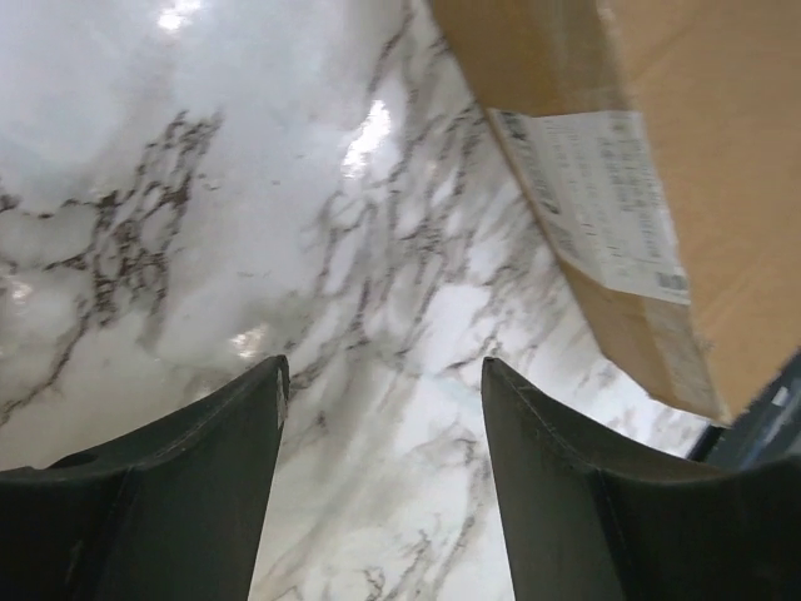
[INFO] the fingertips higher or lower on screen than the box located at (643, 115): lower
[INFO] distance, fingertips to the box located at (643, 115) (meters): 0.10
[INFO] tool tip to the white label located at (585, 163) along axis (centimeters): 5
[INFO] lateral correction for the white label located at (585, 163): right
